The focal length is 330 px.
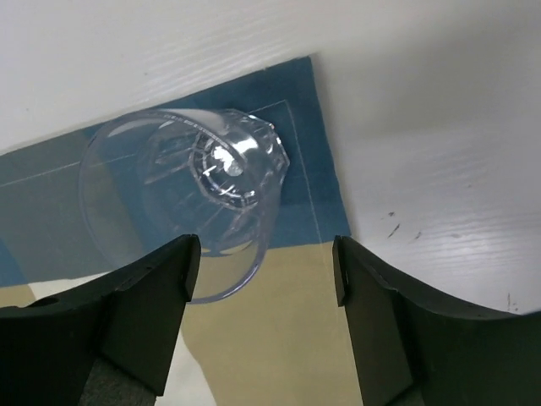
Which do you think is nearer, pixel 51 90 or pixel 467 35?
pixel 467 35

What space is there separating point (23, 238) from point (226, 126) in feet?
0.701

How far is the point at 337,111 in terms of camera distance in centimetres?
18.5

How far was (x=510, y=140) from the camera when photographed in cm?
17.2

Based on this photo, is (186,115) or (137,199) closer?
(186,115)

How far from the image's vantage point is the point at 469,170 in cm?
18.2

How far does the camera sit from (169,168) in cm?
21.8

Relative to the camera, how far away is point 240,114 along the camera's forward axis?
196mm

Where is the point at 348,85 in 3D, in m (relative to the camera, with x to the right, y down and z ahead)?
(0.038, -0.063, 0.179)

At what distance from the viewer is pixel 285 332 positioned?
0.249 metres

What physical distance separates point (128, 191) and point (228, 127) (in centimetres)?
9.5

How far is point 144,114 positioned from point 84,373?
168 millimetres

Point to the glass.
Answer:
(182,190)

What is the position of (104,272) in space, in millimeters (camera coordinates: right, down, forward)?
(-140, 58, 266)

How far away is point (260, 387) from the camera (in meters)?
0.274

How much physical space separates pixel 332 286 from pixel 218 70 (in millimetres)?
155

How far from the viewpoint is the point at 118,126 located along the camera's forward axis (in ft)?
0.701

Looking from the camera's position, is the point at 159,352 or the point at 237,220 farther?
the point at 237,220
